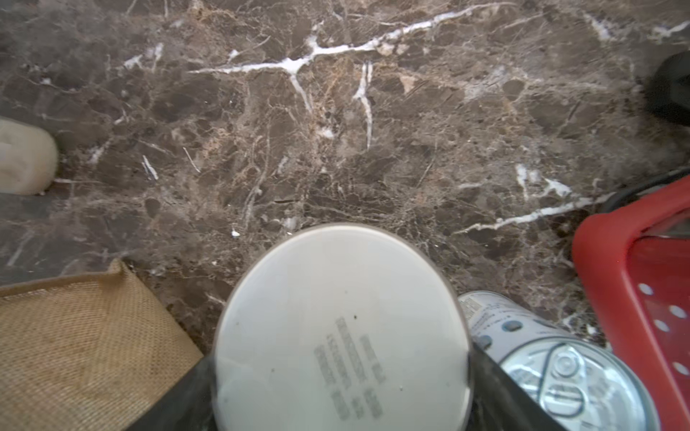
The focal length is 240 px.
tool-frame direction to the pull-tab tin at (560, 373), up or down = down
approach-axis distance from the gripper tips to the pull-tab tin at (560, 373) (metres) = 0.008
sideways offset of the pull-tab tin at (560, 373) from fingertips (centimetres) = right: 10.0
